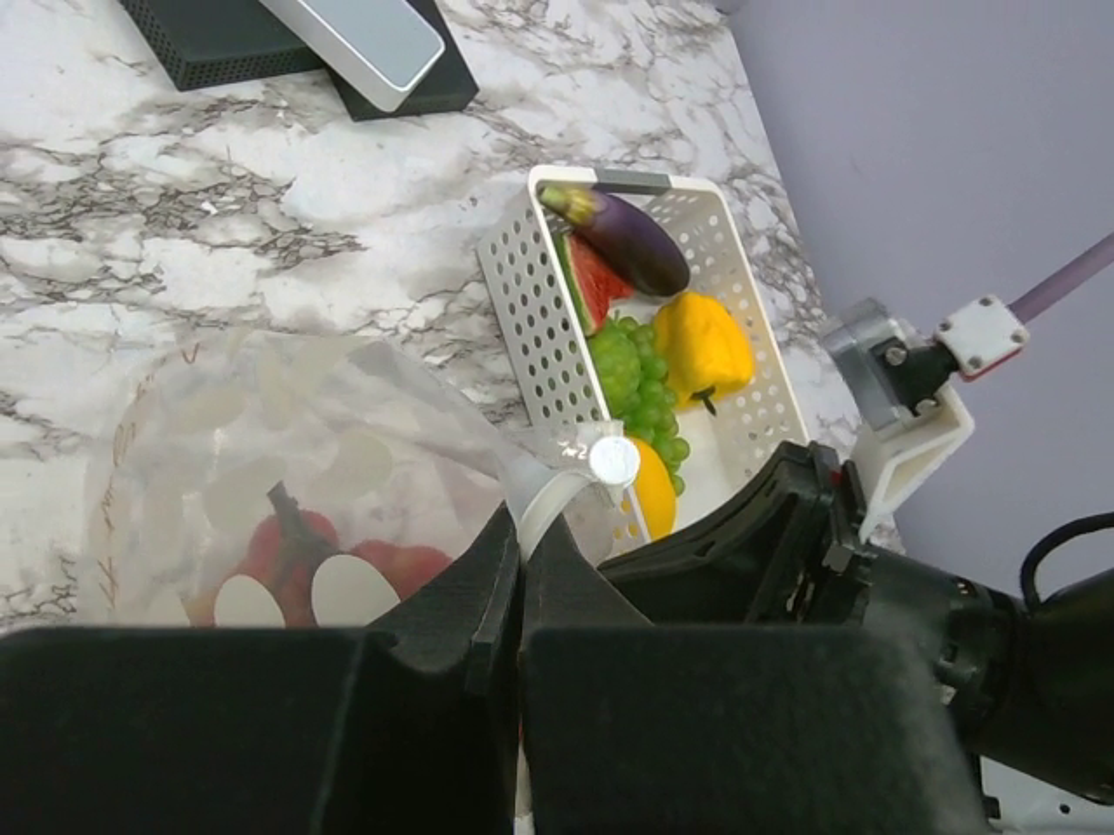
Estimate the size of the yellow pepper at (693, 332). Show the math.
Physical size ≈ 8.7 cm
Edges: (676, 298), (725, 396)
Size in the image = √((725 − 676)² + (396 − 298)²) = 110 px
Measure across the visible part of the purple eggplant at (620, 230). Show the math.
Physical size ≈ 4.2 cm
Edges: (599, 255), (640, 210)
Size in the image = √((640 − 599)² + (255 − 210)²) = 61 px
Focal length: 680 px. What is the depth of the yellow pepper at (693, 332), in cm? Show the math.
Distance = focal length × physical size / size in the image = 680 × 8.7 / 110 = 53.8 cm
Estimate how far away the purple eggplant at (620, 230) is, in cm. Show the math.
Distance = focal length × physical size / size in the image = 680 × 4.2 / 61 = 46.8 cm
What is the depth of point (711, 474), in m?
0.58
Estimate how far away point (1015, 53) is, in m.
0.64
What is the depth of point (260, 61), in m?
0.41
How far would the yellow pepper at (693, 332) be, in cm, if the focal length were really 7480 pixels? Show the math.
Distance = focal length × physical size / size in the image = 7480 × 8.7 / 110 = 591.6 cm
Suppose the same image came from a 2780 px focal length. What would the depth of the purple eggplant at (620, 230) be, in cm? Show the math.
Distance = focal length × physical size / size in the image = 2780 × 4.2 / 61 = 191.4 cm
